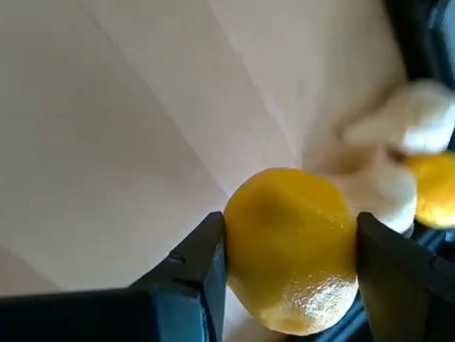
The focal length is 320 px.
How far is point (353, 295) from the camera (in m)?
0.10
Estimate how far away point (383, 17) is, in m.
0.20
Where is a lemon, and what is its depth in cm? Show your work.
Pixel: (289, 214)
Endpoints: (289, 169), (291, 333)
Size in pixels = √((291 − 289)² + (333 − 169)²) = 164 px
Physical size ≈ 5.1 cm
Distance from the camera = focal length × physical size ÷ size in pixels = 320 × 5.1 ÷ 164 = 10.0 cm
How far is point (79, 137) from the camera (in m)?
0.15
